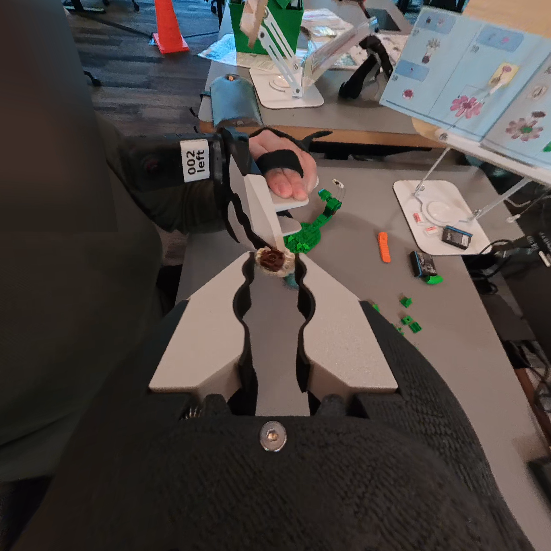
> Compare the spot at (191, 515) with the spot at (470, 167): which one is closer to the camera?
spot at (191, 515)
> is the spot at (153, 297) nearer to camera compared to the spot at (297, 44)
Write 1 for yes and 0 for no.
1
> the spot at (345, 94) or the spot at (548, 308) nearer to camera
spot at (548, 308)
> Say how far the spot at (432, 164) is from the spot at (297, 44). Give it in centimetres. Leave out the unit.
59.8
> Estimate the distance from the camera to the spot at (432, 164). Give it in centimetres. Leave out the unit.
67.8
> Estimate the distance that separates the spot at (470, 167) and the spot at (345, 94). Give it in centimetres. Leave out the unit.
39.8
